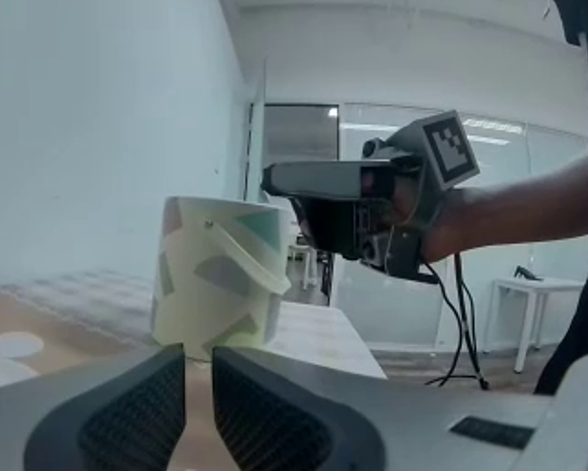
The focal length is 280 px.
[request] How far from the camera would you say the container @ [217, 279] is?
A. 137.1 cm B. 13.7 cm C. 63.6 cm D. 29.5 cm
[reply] D.
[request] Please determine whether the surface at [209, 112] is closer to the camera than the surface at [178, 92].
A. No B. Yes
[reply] A.
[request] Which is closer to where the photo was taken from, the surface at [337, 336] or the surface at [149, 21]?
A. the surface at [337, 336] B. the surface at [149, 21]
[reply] A.
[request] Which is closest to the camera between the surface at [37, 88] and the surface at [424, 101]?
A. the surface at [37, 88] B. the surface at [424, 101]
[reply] A.
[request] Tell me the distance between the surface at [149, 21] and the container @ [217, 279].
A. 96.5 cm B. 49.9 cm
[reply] A.
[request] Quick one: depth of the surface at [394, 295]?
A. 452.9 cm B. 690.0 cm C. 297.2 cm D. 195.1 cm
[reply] C.
